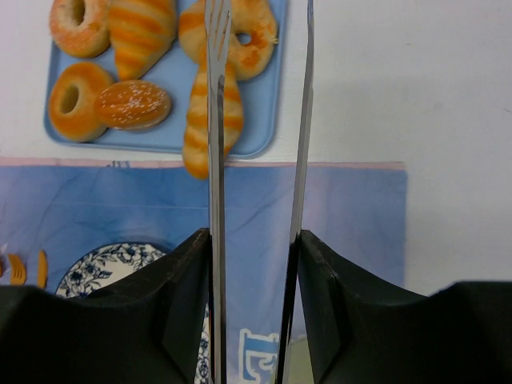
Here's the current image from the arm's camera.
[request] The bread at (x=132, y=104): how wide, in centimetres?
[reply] 5.5 cm.
